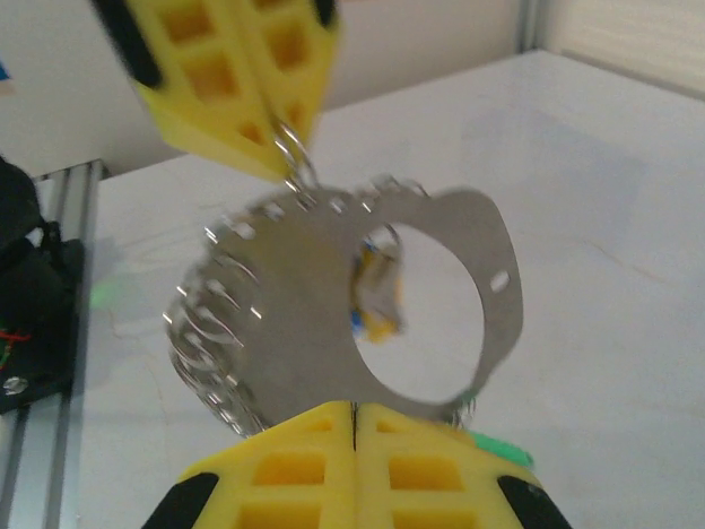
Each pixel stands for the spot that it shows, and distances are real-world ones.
How far off is point x=436, y=24 from point x=545, y=405? Answer: about 634 mm
What is the depth value of point x=348, y=109? Answer: about 642 mm
What distance separates point x=545, y=405 from the camera? Answer: about 267 mm
Tell me the distance between the camera and point x=655, y=440. Answer: about 243 mm
